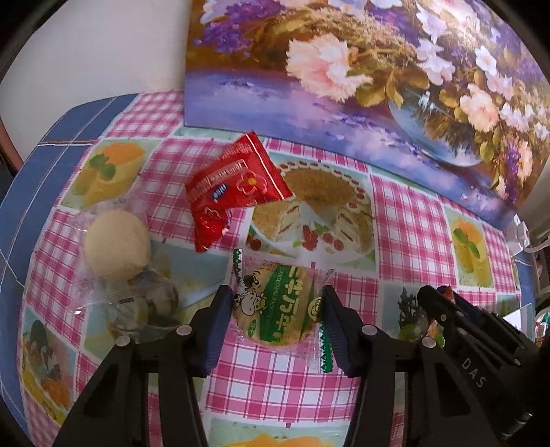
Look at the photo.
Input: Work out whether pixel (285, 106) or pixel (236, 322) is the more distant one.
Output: pixel (285, 106)
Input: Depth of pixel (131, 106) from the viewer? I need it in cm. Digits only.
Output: 24.1
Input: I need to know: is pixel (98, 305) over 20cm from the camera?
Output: No.
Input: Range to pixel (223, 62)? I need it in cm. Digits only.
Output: 15.9
